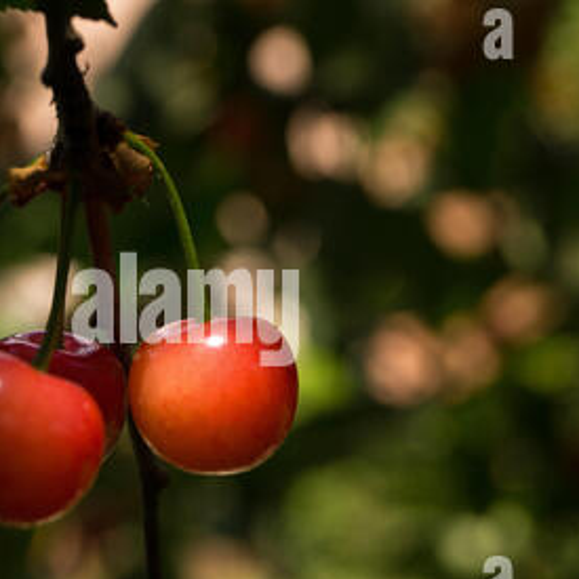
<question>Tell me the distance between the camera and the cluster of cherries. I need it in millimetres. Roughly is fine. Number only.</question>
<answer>194</answer>
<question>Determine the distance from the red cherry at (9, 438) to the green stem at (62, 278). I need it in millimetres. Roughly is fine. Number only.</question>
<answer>20</answer>
